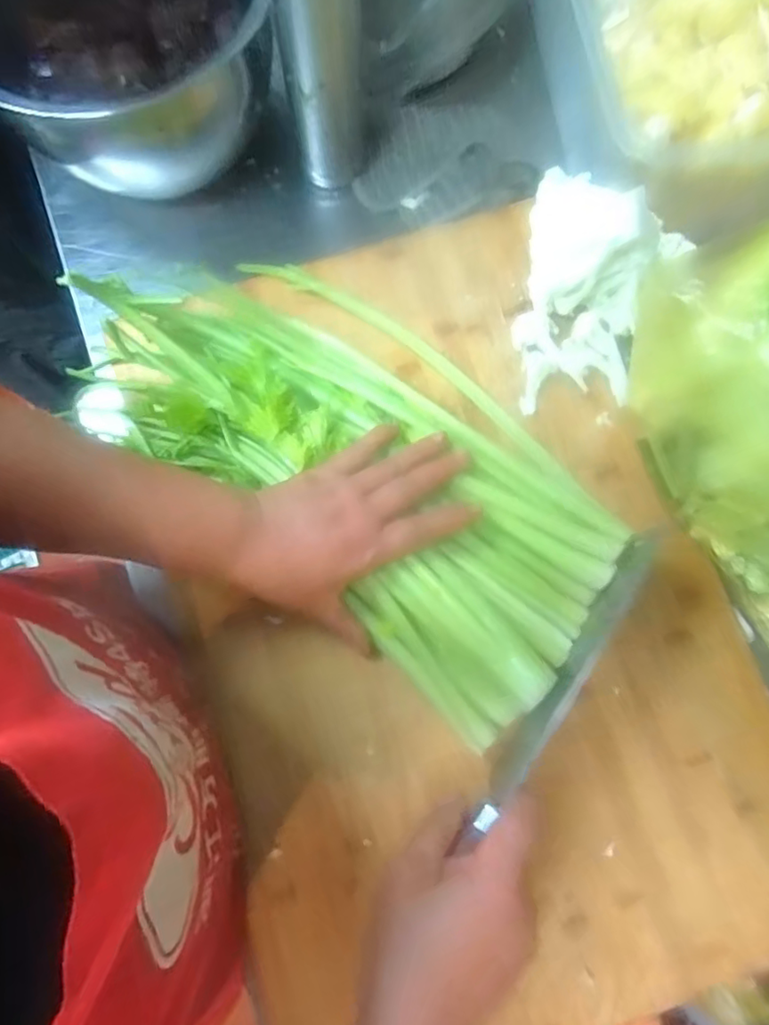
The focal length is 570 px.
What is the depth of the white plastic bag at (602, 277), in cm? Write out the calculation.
Edges: (620, 189), (620, 404)
True size ≈ 16.2 cm
Size in the image = 404 - 189 = 215 px
Distance = focal length × true size / size in the image = 570 × 16.2 / 215 = 42.9 cm
